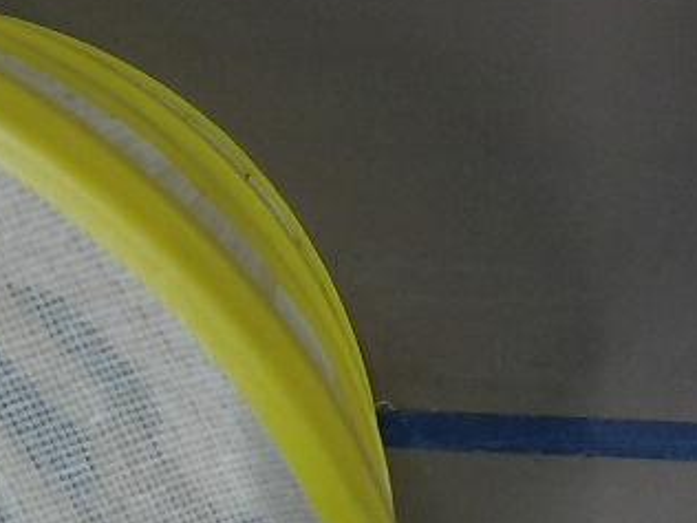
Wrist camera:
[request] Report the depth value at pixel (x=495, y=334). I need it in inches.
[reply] 9.9 in
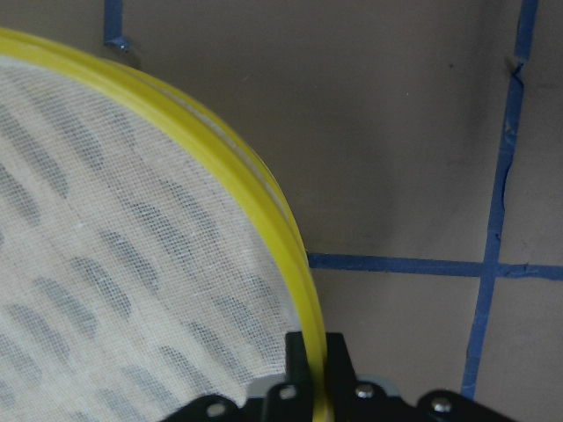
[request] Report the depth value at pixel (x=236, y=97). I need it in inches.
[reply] 9.5 in
